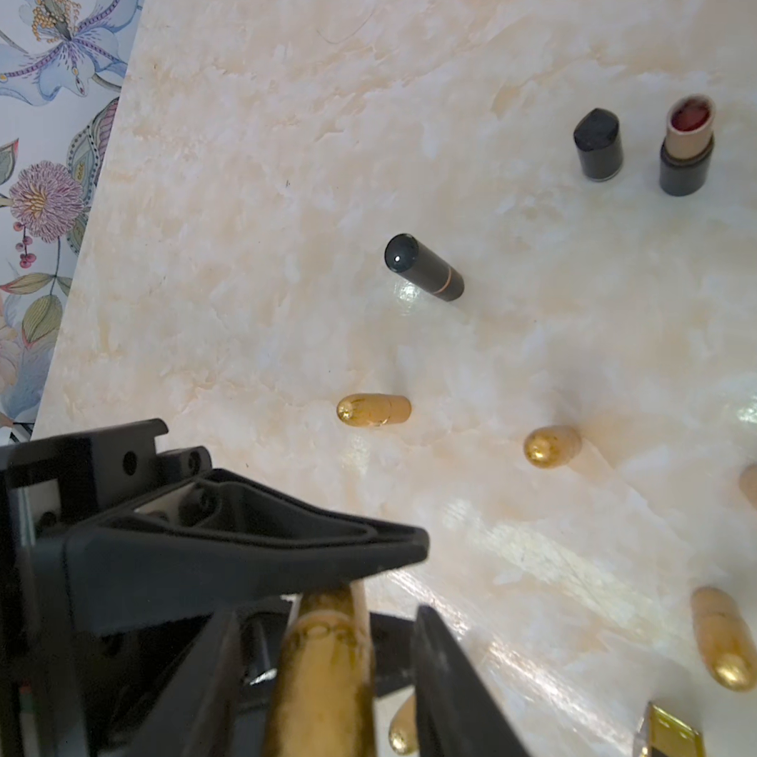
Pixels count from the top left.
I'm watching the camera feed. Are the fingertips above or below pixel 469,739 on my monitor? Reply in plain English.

In the image, the fingertips are above pixel 469,739.

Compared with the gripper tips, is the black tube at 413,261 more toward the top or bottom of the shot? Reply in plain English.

The black tube at 413,261 is closer to the top edge than the gripper tips.

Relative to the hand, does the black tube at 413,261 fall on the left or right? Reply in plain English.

It's right for the black tube at 413,261.

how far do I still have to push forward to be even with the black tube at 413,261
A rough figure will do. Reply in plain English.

Still 18 centimetres.

